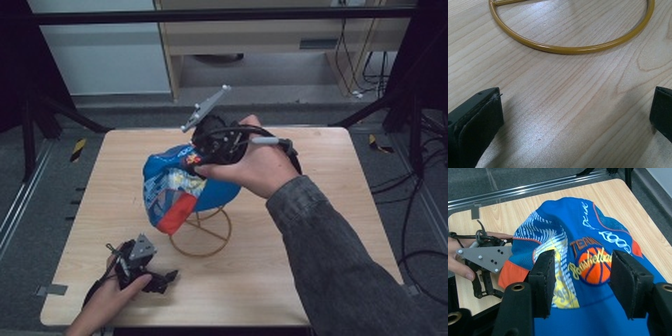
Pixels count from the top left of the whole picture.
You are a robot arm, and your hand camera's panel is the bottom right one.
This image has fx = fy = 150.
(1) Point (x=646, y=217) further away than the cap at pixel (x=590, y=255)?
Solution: yes
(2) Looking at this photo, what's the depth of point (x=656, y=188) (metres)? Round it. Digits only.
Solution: 1.37
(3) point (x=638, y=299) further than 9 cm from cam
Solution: no
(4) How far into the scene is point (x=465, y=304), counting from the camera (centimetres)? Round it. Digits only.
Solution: 35
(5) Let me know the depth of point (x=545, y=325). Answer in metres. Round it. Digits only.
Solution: 0.14
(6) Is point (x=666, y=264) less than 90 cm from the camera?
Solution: yes
